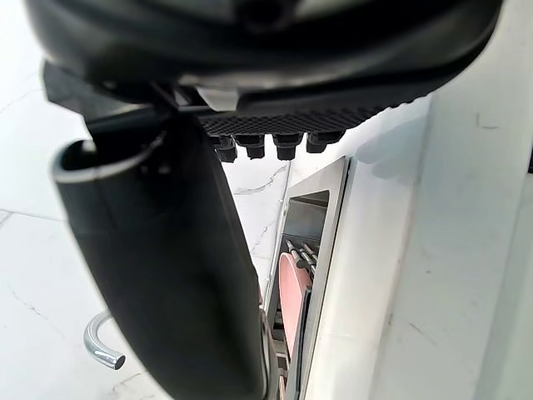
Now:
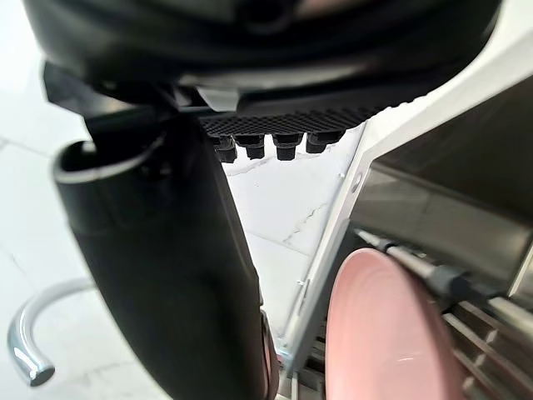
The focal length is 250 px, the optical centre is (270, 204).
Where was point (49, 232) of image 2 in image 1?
hidden
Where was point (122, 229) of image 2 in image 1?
on the gripper
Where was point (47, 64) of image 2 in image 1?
on the gripper
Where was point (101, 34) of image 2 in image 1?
on the gripper
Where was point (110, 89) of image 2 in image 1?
on the gripper
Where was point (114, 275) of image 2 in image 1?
on the gripper
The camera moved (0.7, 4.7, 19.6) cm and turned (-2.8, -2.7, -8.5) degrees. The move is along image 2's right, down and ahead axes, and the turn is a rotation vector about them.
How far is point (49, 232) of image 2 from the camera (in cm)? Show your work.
Same point in image 1: hidden, so can't triangulate
Depth ≈ 47.1 cm
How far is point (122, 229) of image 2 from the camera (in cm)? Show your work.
Same point in image 1: it moves with the camera, so can't triangulate
Depth ≈ 4.8 cm
